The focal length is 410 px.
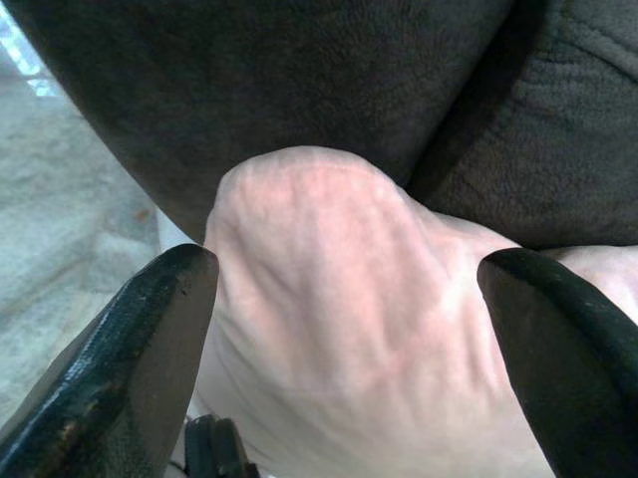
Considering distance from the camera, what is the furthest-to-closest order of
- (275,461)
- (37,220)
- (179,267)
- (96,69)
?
(37,220), (275,461), (96,69), (179,267)

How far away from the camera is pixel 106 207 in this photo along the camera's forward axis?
53.7 cm

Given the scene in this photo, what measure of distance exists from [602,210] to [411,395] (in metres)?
0.131

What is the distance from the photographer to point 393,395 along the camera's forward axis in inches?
7.06

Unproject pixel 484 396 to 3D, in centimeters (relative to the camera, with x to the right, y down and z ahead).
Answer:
(7.3, 7.2, 17.9)

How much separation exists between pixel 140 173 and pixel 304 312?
166 mm

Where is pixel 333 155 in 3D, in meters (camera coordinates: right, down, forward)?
(0.005, -0.033, 0.166)

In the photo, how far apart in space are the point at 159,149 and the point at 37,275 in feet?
1.205

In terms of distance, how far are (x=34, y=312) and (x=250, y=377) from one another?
1.311ft

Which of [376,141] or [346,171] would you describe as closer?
[346,171]

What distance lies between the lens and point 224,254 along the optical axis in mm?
181

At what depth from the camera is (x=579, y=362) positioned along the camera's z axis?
65 mm

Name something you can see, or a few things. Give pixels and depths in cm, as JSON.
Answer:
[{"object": "pillow", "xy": [339, 300], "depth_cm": 16.9}]

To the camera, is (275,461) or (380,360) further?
(275,461)

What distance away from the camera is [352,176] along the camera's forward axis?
166 millimetres

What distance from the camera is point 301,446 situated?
219mm

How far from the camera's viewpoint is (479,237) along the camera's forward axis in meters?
0.197

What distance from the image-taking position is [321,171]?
16.3 cm
